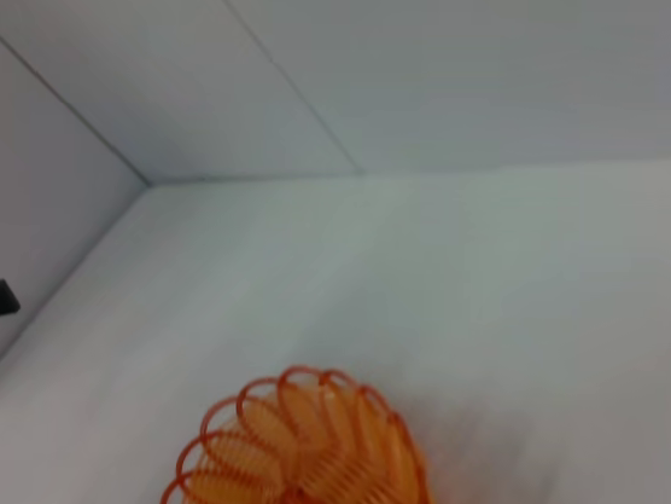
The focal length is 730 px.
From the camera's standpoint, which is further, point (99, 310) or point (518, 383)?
point (99, 310)

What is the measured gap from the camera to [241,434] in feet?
1.39

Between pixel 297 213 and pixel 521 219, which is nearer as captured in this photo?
pixel 521 219

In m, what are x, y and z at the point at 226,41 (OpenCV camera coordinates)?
(-0.081, -0.157, 0.547)

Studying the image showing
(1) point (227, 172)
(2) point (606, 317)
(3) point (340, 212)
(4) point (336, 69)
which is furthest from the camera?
(1) point (227, 172)

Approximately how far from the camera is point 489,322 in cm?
41.4

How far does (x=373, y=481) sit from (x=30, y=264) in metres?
0.58

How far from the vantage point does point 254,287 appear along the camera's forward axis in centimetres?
59.5

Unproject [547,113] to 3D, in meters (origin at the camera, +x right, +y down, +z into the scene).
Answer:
(0.127, -0.083, 0.436)

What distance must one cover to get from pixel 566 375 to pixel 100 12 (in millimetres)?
472

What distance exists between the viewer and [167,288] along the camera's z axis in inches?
27.03

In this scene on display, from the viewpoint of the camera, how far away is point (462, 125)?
0.48m

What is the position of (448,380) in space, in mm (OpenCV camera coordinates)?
(62, 70, 401)

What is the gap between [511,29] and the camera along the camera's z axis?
397 millimetres

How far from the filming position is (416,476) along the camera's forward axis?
322 mm

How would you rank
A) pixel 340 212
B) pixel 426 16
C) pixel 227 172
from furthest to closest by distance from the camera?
pixel 227 172 → pixel 340 212 → pixel 426 16

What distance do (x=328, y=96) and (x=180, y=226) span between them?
292 millimetres

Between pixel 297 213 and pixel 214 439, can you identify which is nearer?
pixel 214 439

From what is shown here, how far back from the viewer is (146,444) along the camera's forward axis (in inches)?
20.98

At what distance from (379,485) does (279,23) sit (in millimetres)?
307

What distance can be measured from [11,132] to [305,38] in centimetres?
43.8

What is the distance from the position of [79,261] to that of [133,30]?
335mm

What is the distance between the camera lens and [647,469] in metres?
0.30
